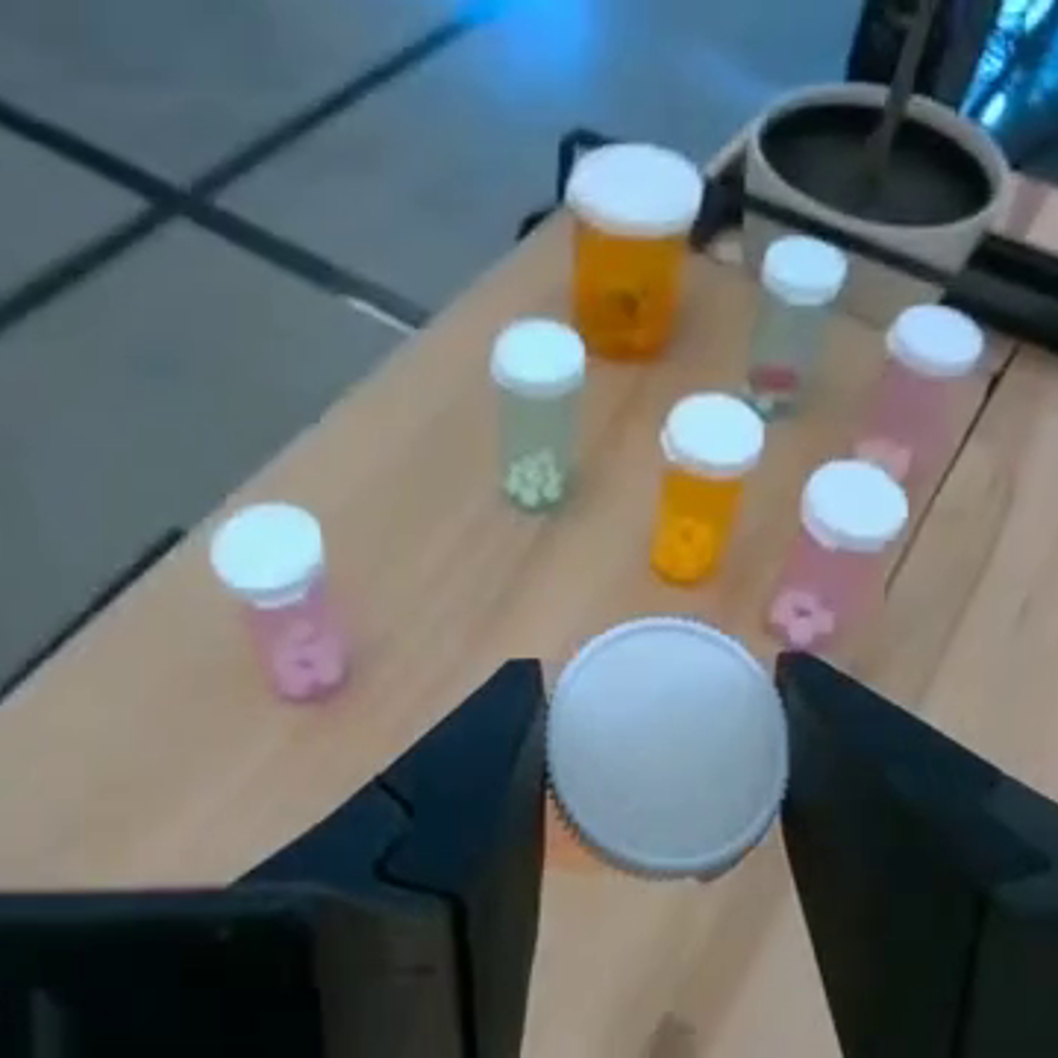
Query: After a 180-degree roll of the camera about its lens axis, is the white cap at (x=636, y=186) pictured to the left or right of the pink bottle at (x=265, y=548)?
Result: Left.
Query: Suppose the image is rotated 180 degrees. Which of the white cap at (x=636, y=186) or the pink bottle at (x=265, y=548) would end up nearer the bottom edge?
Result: The white cap.
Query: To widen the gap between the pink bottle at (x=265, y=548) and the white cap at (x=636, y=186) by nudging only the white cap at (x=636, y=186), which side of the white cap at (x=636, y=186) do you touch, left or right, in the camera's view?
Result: Left.
